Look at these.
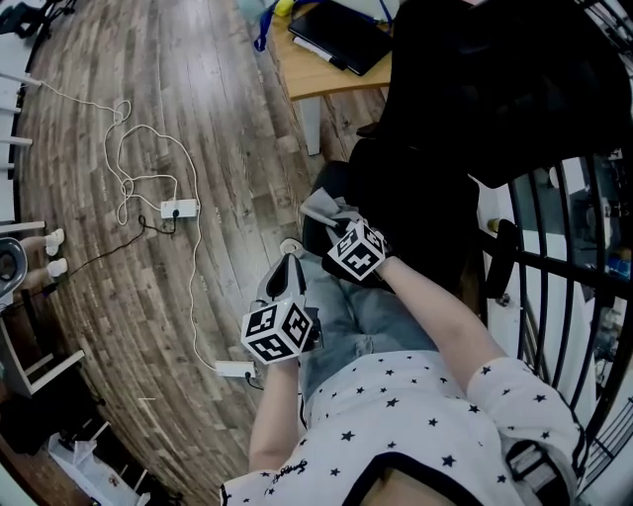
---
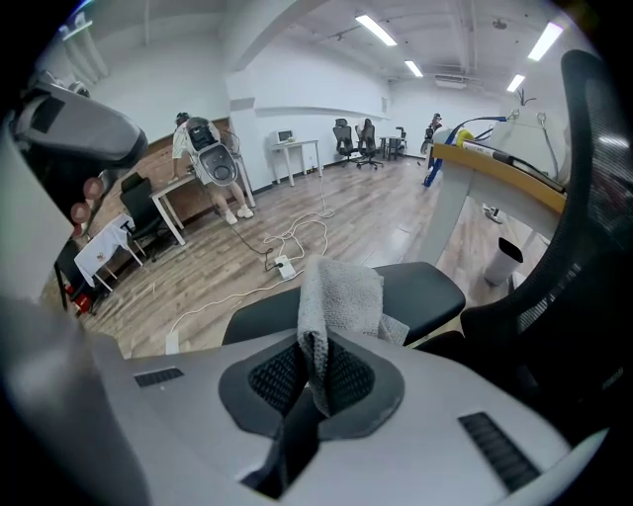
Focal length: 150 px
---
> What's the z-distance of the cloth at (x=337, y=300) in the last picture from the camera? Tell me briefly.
About 12 cm from the camera.
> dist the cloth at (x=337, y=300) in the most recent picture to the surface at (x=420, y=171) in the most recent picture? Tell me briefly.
Looks like 413 cm.
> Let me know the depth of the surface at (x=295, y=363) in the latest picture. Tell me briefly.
Estimated at 8 cm.
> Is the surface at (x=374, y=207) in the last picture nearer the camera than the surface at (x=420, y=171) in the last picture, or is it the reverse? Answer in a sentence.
That would be the surface at (x=374, y=207) in the last picture.
